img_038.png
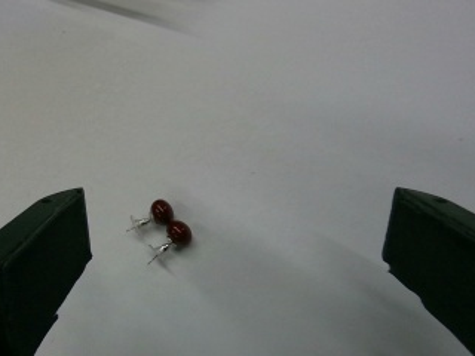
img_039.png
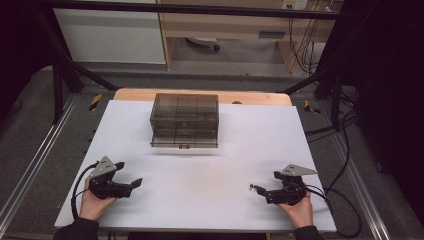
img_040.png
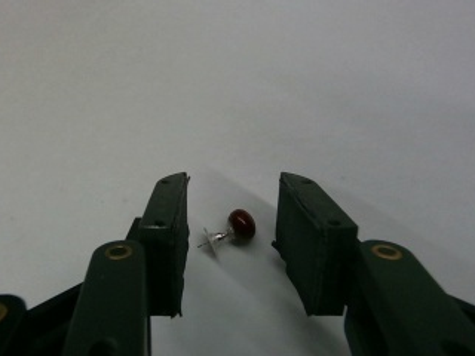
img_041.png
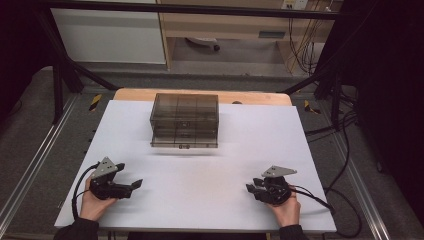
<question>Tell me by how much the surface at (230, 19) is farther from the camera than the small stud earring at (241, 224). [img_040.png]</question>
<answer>~0.062 metres.</answer>
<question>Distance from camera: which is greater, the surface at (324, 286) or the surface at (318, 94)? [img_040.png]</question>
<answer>The surface at (318, 94).</answer>
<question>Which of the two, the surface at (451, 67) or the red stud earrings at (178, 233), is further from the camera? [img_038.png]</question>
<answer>The surface at (451, 67).</answer>
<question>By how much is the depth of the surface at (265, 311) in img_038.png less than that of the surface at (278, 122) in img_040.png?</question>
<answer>0.026 metres.</answer>
